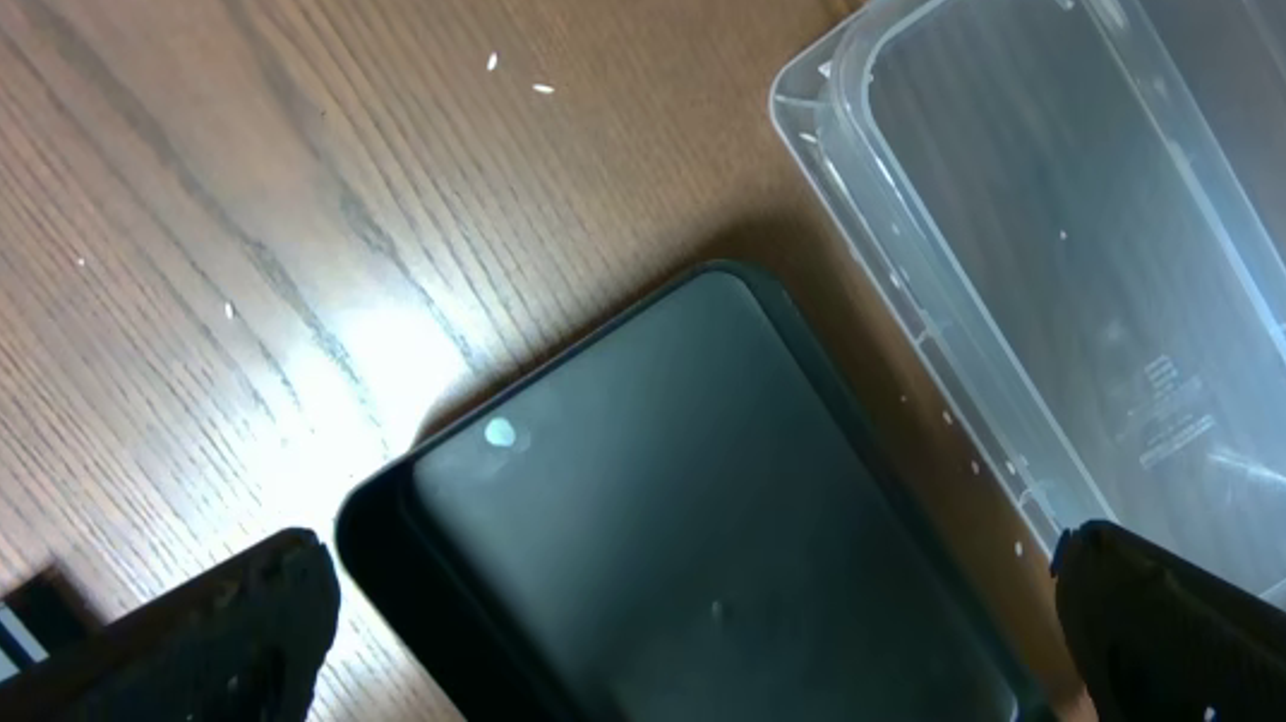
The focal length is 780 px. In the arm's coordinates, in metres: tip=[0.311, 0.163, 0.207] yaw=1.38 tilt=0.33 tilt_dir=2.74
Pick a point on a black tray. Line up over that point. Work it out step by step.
Black tray: pixel (637, 483)
Where the gripper would land: (648, 303)
Offset right in the image ~ -0.005 m
Offset up in the image ~ -0.076 m
Image right, in the arm's axes = (cos(yaw), sin(yaw)) = (cos(1.38), sin(1.38)) = (0.190, 0.982)
Image up, in the arm's axes = (-sin(yaw), cos(yaw)) = (-0.982, 0.190)
Move = offset right * image right + offset up * image up = -0.005 * (0.190, 0.982) + (-0.076) * (-0.982, 0.190) = (0.074, -0.019) m
New position = tip + move = (0.311, 0.163) + (0.074, -0.019) = (0.385, 0.144) m
Length of the move = sqrt(0.074**2 + (-0.019)**2) = 0.076 m
Already lined up (within 0.02 m)? 0.076 >= 0.02, so no
